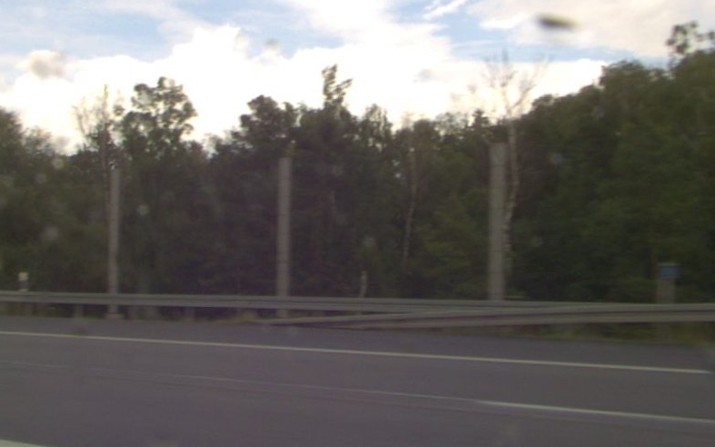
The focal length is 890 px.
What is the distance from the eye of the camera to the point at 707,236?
50286 millimetres

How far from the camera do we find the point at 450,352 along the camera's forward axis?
14106 mm

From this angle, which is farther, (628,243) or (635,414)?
(628,243)

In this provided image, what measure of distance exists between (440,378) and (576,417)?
2.54 metres

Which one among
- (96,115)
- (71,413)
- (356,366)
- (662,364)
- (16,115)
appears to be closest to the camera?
(71,413)

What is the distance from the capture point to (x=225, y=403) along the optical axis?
8869 mm

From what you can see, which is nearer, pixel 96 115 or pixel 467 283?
pixel 467 283

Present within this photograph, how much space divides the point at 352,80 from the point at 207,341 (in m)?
44.8

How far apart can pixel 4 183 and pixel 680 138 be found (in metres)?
40.2

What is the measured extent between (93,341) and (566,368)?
7.95m

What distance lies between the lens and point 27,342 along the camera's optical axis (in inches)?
579

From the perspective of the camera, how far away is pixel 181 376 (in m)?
10.6

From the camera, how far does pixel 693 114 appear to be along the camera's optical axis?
51.9 meters

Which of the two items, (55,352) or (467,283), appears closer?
(55,352)

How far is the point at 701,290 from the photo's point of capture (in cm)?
4857

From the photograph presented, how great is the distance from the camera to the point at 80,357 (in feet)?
41.3

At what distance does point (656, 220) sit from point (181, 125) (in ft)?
113

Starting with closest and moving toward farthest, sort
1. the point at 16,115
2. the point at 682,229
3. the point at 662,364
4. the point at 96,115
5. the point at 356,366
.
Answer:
the point at 356,366, the point at 662,364, the point at 682,229, the point at 16,115, the point at 96,115

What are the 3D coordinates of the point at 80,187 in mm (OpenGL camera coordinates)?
(-18925, 2345, -59330)

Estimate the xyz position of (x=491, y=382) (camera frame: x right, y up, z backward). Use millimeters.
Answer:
(1540, -1780, -10560)

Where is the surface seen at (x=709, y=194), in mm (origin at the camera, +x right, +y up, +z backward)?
(18186, 1402, -48982)

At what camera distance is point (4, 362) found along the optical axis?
38.7ft

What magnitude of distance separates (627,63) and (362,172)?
62.3ft
